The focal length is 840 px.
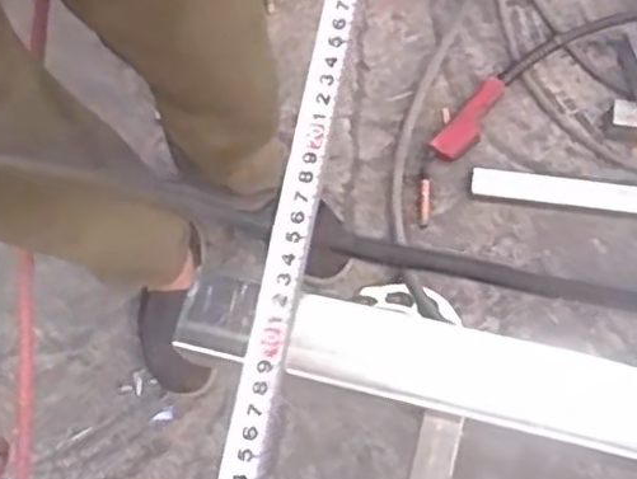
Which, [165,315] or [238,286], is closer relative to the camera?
[238,286]

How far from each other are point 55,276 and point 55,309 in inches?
1.81

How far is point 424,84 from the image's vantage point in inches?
48.53

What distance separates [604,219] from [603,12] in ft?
1.08

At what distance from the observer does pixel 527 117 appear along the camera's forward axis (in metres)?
1.22

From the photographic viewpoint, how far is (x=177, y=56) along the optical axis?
2.288 ft

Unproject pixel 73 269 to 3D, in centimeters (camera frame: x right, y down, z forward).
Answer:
(-33.9, 4.3, 117.5)

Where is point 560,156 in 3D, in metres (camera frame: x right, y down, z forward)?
(0.349, -0.119, 1.202)

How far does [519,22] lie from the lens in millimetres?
1266

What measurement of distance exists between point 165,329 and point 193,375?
0.08 meters

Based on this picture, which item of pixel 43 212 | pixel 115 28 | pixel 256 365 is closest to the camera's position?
pixel 256 365

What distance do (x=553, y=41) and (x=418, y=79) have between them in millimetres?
213

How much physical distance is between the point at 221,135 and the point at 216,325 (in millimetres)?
504

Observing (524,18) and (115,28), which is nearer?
(115,28)

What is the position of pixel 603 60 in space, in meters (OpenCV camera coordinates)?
(0.421, -0.265, 1.233)

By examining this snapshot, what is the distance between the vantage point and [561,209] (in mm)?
1177

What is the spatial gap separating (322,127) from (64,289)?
0.85 metres

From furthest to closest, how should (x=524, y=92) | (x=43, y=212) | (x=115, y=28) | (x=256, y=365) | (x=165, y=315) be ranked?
(x=524, y=92) > (x=165, y=315) > (x=43, y=212) > (x=115, y=28) > (x=256, y=365)

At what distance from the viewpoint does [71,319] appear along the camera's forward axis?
1153 millimetres

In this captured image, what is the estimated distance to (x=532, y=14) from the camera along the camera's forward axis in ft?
4.16

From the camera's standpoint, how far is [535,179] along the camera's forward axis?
1186 mm

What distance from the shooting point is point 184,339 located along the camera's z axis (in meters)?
0.38
